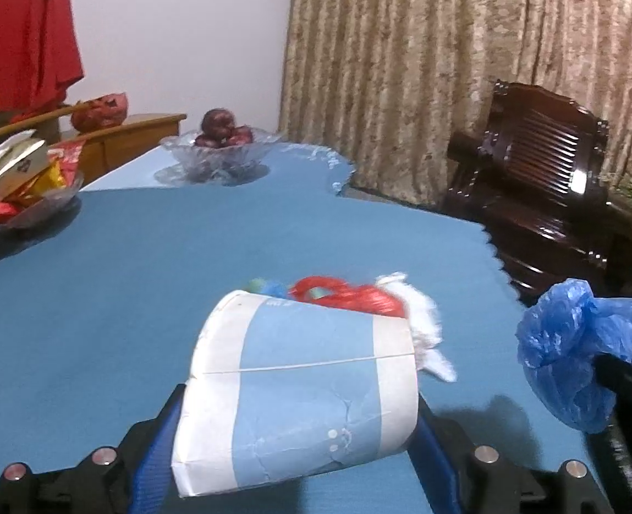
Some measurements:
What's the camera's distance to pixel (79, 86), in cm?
113.8 centimetres
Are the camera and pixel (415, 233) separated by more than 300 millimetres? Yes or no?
yes
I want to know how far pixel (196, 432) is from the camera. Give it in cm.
8.6 centimetres
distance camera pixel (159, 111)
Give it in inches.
63.4 inches
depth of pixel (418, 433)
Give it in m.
0.088 metres
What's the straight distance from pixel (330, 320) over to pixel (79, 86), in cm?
171.6 centimetres
